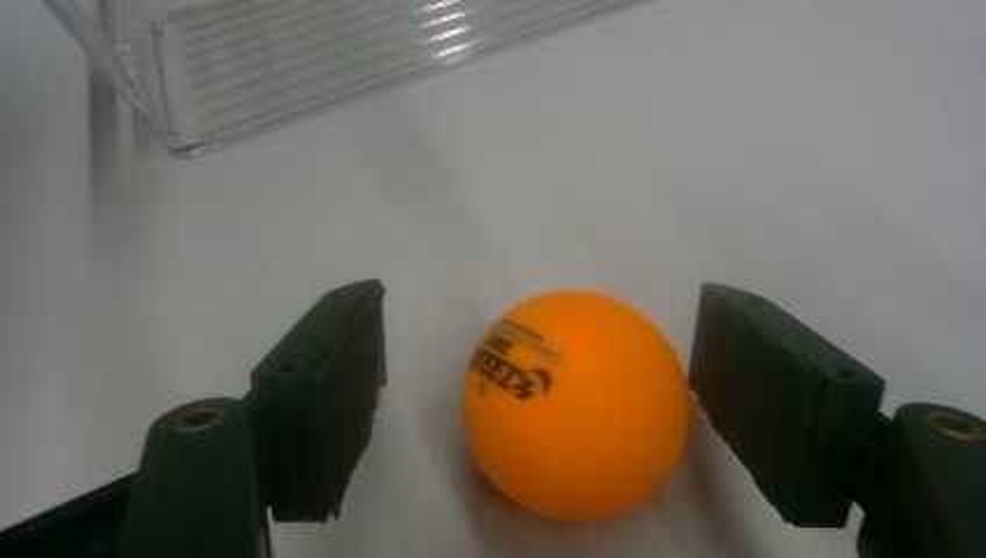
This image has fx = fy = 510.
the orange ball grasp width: 3.7 centimetres
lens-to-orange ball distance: 7.7 centimetres
